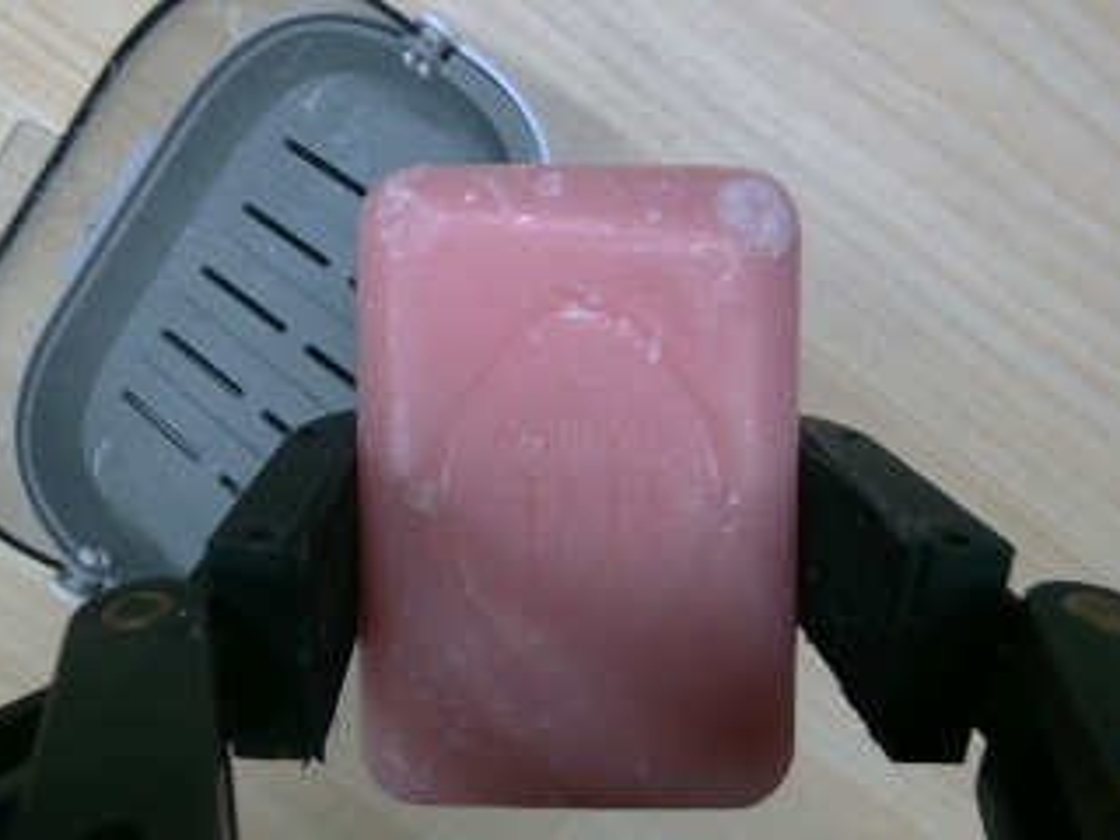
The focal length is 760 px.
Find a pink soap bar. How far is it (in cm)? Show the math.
Pixel: (575, 292)
Edges: (362, 488), (796, 488)
Size in pixels = 796 - 362 = 434 px
Actual size ≈ 4.9 cm
Depth = focal length × actual size / size in pixels = 760 × 4.9 / 434 = 8.6 cm
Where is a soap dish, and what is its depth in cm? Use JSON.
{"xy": [148, 344], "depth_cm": 16.5}
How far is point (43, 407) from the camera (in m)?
0.158
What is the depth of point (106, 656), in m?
0.062
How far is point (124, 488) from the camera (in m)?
0.166
